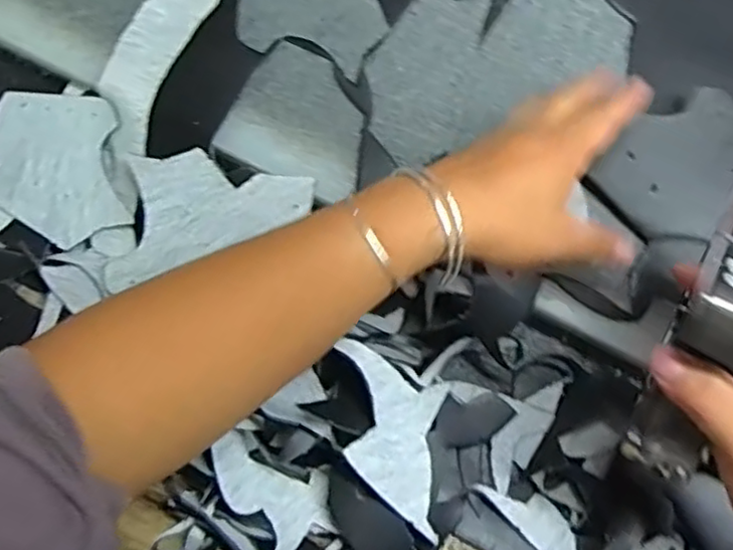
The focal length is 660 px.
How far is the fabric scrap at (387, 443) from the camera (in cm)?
38.2
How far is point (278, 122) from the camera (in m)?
0.452
